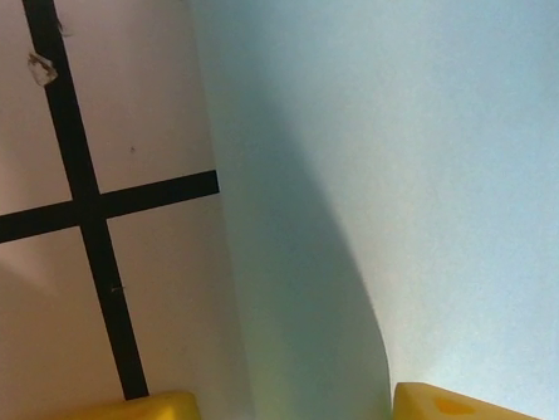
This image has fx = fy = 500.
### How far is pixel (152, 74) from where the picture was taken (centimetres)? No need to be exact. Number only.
8

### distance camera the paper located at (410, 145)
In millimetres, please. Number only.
99

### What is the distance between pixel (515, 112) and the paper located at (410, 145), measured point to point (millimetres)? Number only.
30

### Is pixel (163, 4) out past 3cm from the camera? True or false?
True.

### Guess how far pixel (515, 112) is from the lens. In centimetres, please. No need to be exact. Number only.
11

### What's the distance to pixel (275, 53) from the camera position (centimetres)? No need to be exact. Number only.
8

